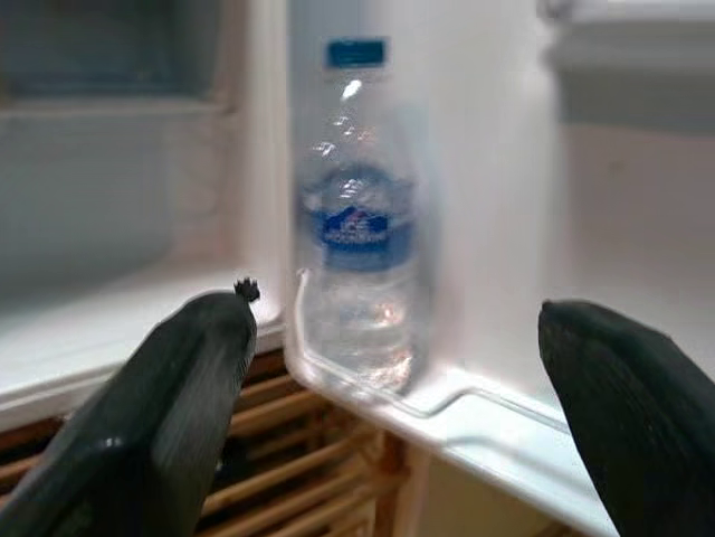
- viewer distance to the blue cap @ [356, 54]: 214 millimetres.
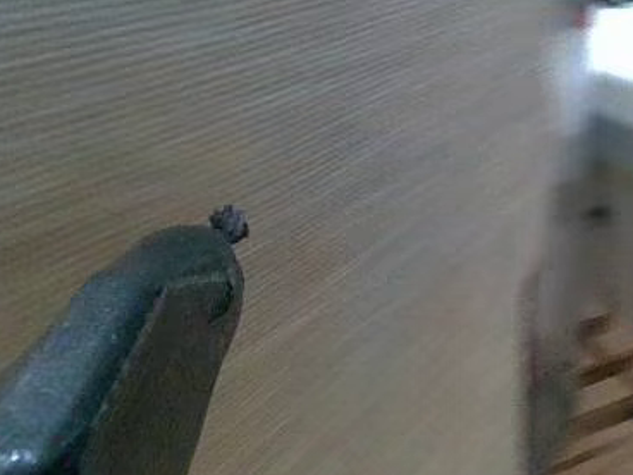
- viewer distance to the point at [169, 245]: 91 millimetres.
